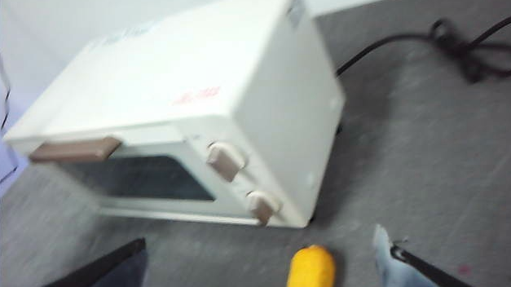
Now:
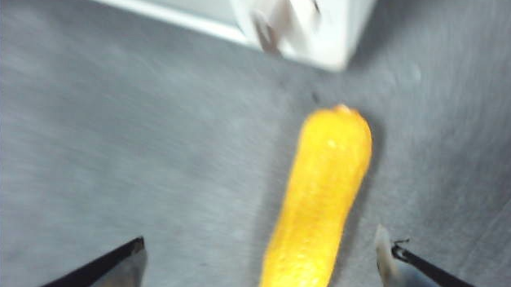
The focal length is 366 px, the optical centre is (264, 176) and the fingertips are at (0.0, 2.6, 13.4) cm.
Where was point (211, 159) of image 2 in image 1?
out of view
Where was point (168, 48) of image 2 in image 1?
[222, 237]
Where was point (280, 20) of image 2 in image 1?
[261, 208]
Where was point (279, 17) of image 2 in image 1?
[261, 207]
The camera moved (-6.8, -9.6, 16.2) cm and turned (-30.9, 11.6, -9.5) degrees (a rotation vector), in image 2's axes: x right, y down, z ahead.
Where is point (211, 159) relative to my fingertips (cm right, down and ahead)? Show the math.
In image 1: out of view, so can't triangulate
Estimated depth ≈ 24.7 cm
Right of the camera = (x - centre x) · depth / focal length = (211 - 264) · 24.7 / 366 = -3.6 cm
Down from the camera = (y - centre y) · depth / focal length = (159 - 176) · 24.7 / 366 = -1.1 cm
From the fingertips = (right, down, depth) - fingertips = (-3.6, -1.1, 24.7) - (0.0, 2.6, 13.4) = (-3.6, -3.7, 11.3) cm
If I closed now, would that point be between the fingertips? no
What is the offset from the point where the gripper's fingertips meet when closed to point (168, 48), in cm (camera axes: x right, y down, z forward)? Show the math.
In image 1: (222, 237)
Lens distortion: small
Corrected for the turn = (222, 237) rotated by (30.9, -11.6, 9.5) degrees = (144, 14)
Parallax in y = 14 - 48 = -34 px
Pixels from centre = 14 - 176 = -162 px
Depth = (focal length · move down - pixels from centre · move ahead) / parallax = (366 · (-9.6) - (-162) · 16.2) / (-34) = (-3513.6 - (-2624.4)) / (-34) = -889.2 / (-34) = 26.2 cm
Right of the camera = (x - centre x) · depth / focal length = (168 - 264) · 26.2 / 366 = -6.9 cm
Down from the camera = (y - centre y) · depth / focal length = (48 - 176) · 26.2 / 366 = -9.2 cm
From the fingertips = (right, down, depth) - fingertips = (-6.9, -9.2, 26.2) - (0.0, 2.6, 13.4) = (-6.9, -11.8, 12.8) cm
If I closed now, would that point be between the fingertips? no
